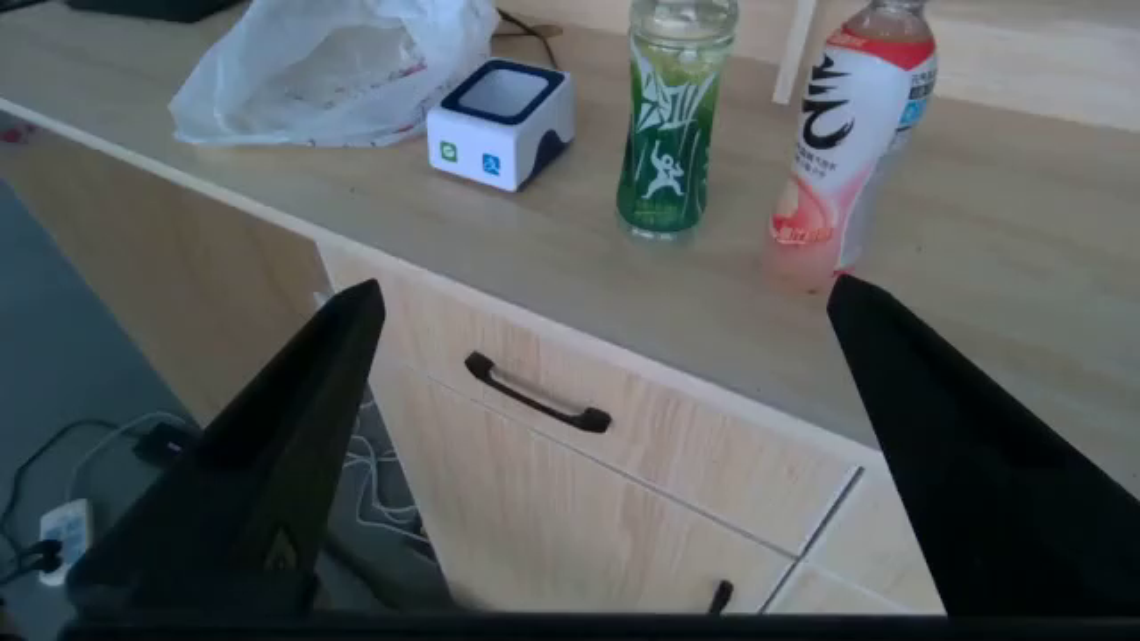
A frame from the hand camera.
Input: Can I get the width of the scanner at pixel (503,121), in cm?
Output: 13.5
